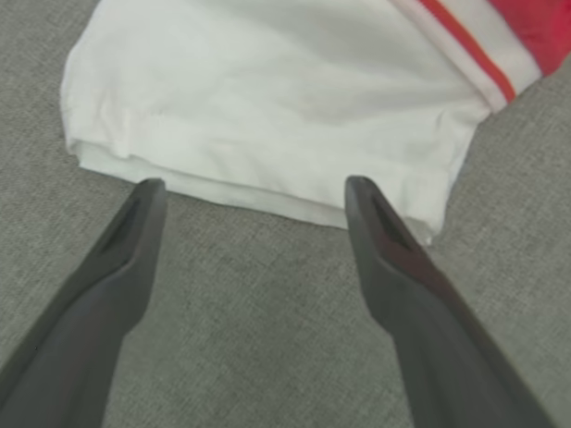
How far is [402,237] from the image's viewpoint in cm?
8.8

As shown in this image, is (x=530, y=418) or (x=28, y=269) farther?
(x=28, y=269)

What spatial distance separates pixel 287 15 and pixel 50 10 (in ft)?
0.28

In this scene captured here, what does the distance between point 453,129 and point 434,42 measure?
0.093ft

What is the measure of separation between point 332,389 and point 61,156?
0.12 meters

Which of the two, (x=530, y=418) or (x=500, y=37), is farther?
(x=500, y=37)

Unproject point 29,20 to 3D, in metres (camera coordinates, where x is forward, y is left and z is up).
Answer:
(0.146, 0.092, 0.069)

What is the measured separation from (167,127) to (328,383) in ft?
0.32

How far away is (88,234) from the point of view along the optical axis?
0.15 meters

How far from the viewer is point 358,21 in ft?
0.43

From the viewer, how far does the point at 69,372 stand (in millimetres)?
63

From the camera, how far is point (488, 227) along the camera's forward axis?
15.2 centimetres

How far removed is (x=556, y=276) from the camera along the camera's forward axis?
0.508 feet

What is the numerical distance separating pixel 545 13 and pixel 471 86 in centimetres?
2.8

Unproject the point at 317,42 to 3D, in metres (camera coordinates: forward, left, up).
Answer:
(0.137, -0.010, 0.054)

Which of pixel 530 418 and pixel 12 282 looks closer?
pixel 530 418

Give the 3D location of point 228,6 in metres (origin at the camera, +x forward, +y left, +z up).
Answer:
(0.141, 0.019, 0.069)

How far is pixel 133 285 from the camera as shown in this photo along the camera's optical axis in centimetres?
8.0

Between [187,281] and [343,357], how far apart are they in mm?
55

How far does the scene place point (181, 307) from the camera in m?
0.15

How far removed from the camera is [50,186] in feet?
0.48
